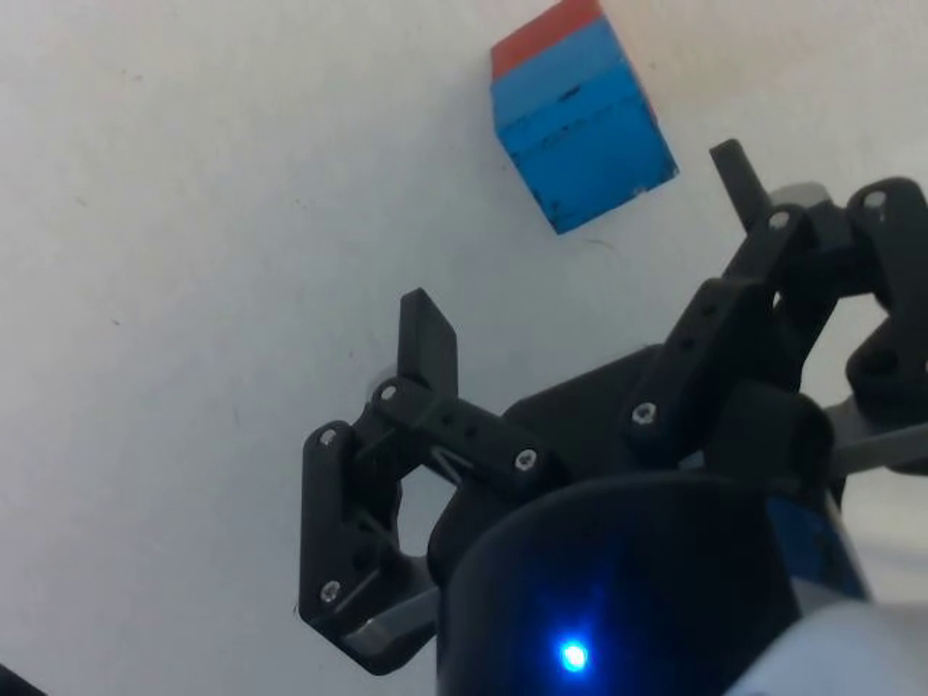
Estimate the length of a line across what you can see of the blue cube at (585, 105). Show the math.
True size ≈ 5.0 cm
Opposite edges: (502, 147), (637, 80)
Apparent size = √((637 − 502)² + (147 − 80)²) = 151 px
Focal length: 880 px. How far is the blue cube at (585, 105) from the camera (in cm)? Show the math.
Depth = focal length × true size / apparent size = 880 × 5.0 / 151 = 29.1 cm
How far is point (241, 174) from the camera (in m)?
0.424
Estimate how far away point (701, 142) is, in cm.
41.4
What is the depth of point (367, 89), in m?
0.399
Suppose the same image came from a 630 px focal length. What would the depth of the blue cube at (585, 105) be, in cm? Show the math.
Depth = focal length × true size / apparent size = 630 × 5.0 / 151 = 20.9 cm
